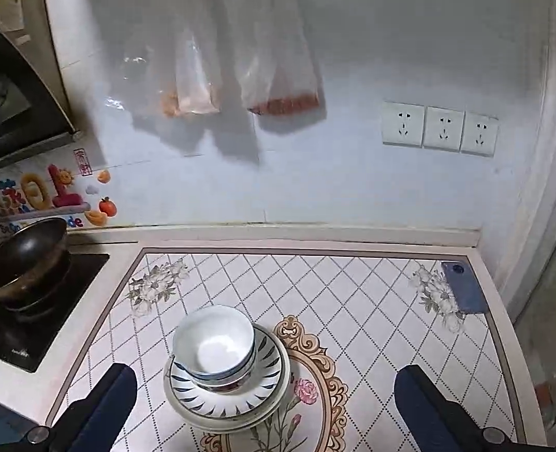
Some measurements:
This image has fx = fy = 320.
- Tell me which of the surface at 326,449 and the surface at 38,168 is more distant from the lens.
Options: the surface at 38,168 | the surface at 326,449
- the surface at 38,168
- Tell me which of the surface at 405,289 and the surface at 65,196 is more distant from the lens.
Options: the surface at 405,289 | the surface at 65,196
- the surface at 65,196
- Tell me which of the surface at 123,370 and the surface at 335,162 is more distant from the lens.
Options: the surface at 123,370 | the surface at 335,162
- the surface at 335,162
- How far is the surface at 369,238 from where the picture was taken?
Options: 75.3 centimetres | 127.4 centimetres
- 75.3 centimetres
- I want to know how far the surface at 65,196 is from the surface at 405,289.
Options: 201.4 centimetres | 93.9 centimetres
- 93.9 centimetres
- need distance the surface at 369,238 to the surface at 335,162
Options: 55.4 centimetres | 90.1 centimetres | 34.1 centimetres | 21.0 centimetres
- 21.0 centimetres
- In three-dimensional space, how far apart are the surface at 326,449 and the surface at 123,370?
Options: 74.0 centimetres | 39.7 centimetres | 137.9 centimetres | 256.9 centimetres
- 39.7 centimetres
